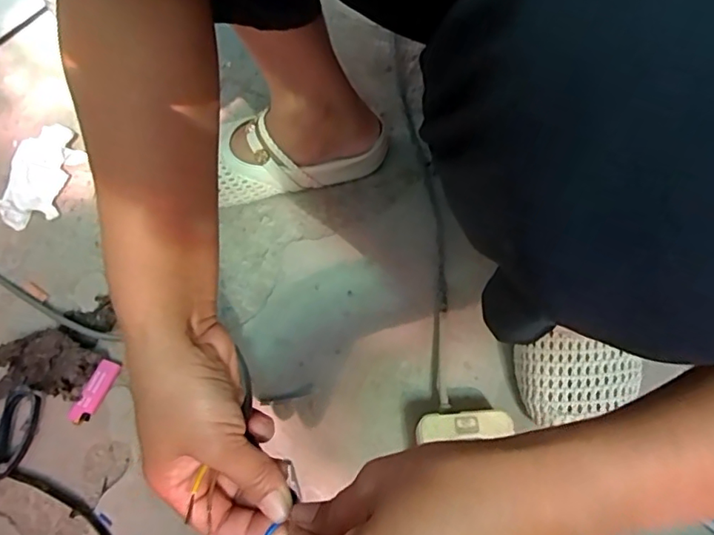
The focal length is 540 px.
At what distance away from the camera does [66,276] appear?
58.5cm

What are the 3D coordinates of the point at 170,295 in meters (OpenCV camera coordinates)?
(-0.097, 0.015, 0.281)

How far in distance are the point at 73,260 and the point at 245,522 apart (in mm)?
422

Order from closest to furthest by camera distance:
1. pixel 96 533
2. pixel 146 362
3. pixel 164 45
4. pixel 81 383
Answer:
pixel 146 362, pixel 164 45, pixel 96 533, pixel 81 383

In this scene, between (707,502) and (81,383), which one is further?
(81,383)

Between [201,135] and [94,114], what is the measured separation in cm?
5.7

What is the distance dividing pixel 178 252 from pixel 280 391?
9.53 inches

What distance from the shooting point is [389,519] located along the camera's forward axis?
0.22 meters

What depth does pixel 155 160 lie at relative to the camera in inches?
11.17

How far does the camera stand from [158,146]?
28.6 cm

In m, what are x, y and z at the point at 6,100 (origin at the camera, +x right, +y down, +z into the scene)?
(-0.483, -0.230, 0.742)

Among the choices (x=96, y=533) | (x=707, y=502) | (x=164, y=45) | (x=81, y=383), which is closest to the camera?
(x=707, y=502)

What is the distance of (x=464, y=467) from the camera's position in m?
0.22

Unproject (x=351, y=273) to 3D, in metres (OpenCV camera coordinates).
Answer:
(-0.006, 0.006, 0.552)

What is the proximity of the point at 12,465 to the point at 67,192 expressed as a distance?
321mm

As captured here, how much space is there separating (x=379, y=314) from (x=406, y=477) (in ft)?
0.97

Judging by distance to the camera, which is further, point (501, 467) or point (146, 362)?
point (146, 362)

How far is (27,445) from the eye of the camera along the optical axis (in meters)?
0.47

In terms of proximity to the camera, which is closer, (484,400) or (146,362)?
(146,362)

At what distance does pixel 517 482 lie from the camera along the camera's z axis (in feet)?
0.70

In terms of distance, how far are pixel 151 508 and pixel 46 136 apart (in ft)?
1.54

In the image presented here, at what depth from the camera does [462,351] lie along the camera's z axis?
1.642ft

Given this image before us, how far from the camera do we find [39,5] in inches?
31.39
